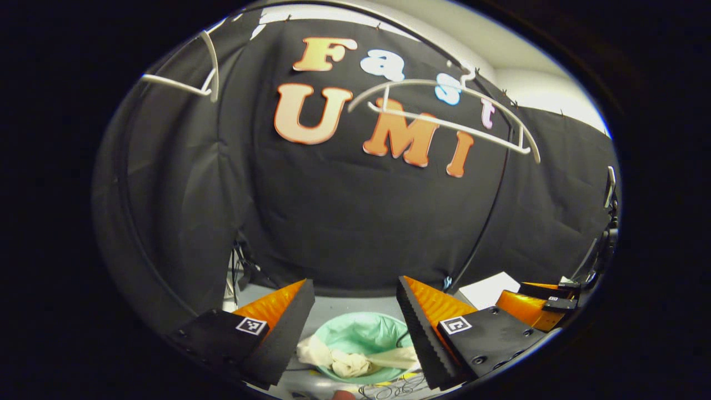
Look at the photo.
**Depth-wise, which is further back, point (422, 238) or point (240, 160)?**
Point (422, 238) is further.

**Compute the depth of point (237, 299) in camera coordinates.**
Depth: 917 millimetres.

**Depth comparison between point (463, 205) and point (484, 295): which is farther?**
It's point (463, 205).

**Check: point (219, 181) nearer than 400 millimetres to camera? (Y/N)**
N

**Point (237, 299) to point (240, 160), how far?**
It comes to 1107 millimetres.

